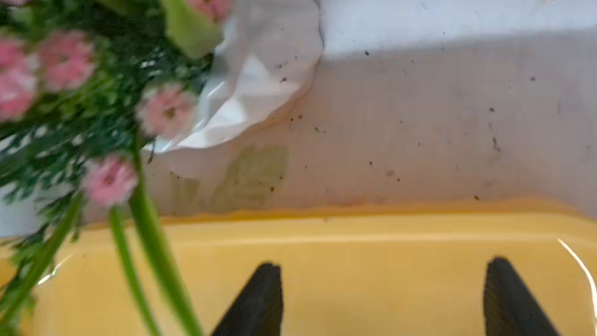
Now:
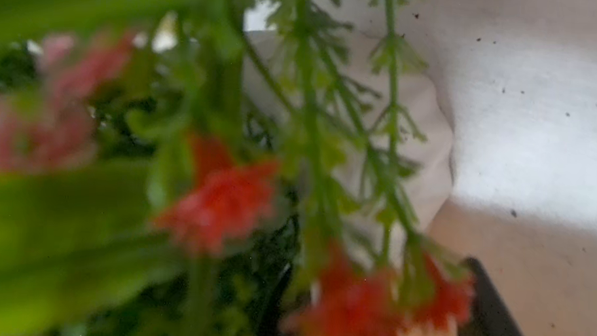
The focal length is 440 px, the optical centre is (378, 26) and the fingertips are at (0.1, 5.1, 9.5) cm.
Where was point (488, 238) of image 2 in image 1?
[353, 77]
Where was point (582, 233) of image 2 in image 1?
[410, 51]
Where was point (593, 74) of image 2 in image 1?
out of view
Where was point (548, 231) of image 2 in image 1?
[389, 57]
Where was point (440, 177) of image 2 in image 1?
[313, 40]
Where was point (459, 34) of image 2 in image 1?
out of view
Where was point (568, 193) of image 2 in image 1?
[398, 27]
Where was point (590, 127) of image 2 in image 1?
out of view
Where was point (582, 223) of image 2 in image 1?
[409, 44]
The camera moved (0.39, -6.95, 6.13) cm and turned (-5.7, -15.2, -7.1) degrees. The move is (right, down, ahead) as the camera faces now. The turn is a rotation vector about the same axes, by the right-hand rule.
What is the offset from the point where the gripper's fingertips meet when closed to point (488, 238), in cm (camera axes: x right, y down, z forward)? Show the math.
Same point in image 1: (353, 77)
Lens distortion: small
Corrected for the turn = (353, 77) rotated by (5.7, 15.2, 7.1) degrees = (467, 37)
Parallax in y = 37 - 238 = -201 px
Pixels from centre = 37 - 26 = 11 px
Depth = (focal length · move down - pixels from centre · move ahead) / parallax = (440 · (-6.95) - 11 · 6.13) / (-201) = (-3058 - 67.43) / (-201) = -3125.43 / (-201) = 15.5 cm
Right of the camera ≈ 3.9 cm
Down from the camera ≈ 7.0 cm
From the fingertips = (right, down, depth) - fingertips = (3.9, 7.0, 15.5) - (0.1, 5.1, 9.5) = (3.8, 1.9, 6.0) cm
Between the fingers? no
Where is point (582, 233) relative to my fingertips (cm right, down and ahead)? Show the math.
Same point in image 1: (410, 51)
Lens distortion: small
Corrected for the turn = (410, 51) rotated by (5.7, 15.2, 7.1) degrees = (531, 19)
Parallax in y = 19 - 233 = -214 px
Pixels from centre = 19 - 26 = -7 px
Depth = (focal length · move down - pixels from centre · move ahead) / parallax = (440 · (-6.95) - (-7) · 6.13) / (-214) = (-3058 - (-42.91)) / (-214) = -3015.09 / (-214) = 14.1 cm
Right of the camera ≈ 6.5 cm
Down from the camera ≈ 6.2 cm
From the fingertips = (right, down, depth) - fingertips = (6.5, 6.2, 14.1) - (0.1, 5.1, 9.5) = (6.4, 1.1, 4.6) cm
Between the fingers? no
